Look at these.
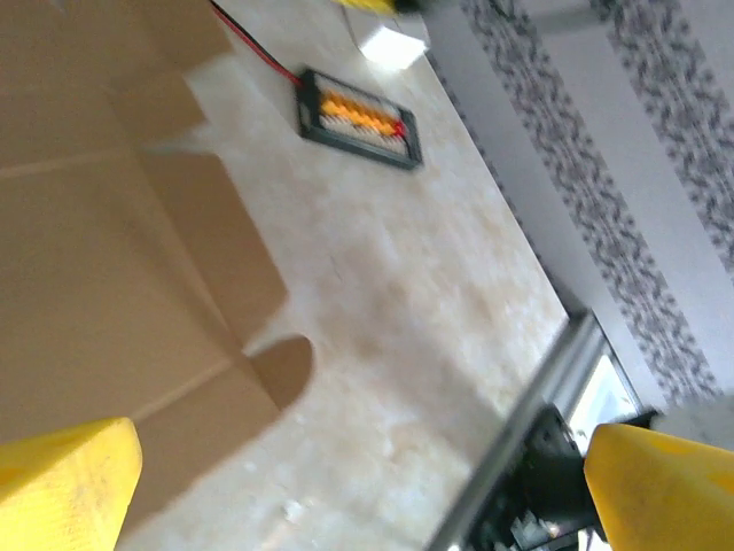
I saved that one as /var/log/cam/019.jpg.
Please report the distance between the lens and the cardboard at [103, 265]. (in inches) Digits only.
10.4
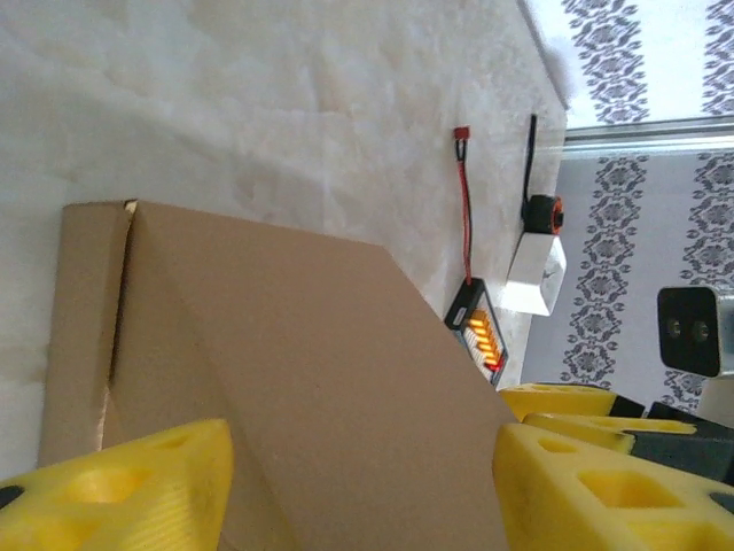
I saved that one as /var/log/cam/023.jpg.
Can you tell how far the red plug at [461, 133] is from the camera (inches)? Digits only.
16.0
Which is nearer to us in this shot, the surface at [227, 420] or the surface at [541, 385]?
surface at [227, 420]
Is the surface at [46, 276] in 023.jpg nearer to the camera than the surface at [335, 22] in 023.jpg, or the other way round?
surface at [46, 276] in 023.jpg
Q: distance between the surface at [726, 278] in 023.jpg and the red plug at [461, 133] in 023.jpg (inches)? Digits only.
18.5
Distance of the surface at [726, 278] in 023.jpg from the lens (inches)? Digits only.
23.8
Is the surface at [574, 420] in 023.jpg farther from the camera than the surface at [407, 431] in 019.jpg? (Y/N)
N
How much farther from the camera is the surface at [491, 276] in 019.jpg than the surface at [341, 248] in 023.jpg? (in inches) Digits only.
11.9
